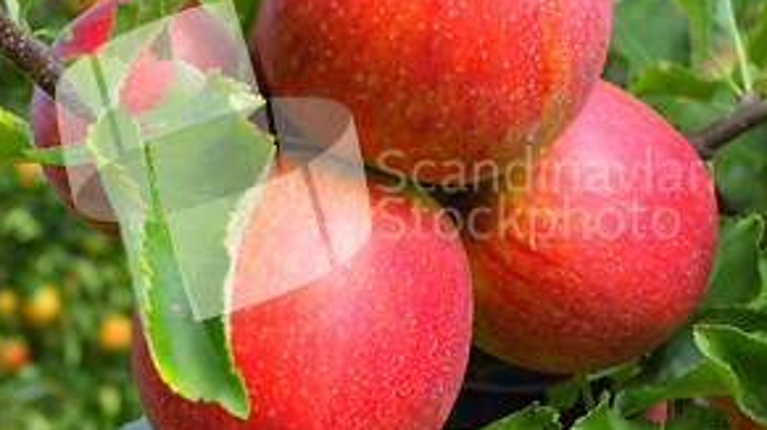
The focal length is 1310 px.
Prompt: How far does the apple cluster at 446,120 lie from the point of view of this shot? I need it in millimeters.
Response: 287

